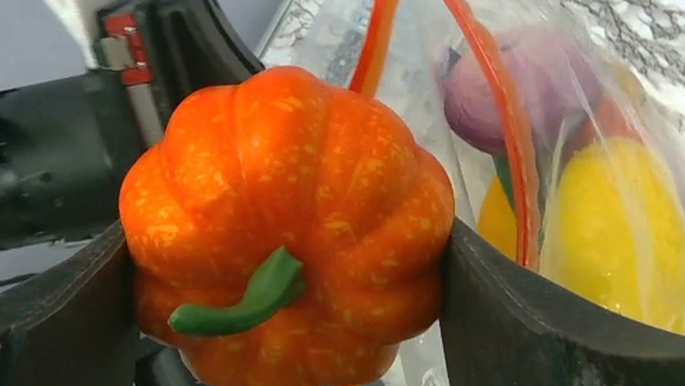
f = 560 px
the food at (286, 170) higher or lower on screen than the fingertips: higher
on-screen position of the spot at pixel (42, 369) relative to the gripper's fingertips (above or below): below
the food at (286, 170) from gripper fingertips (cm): 5
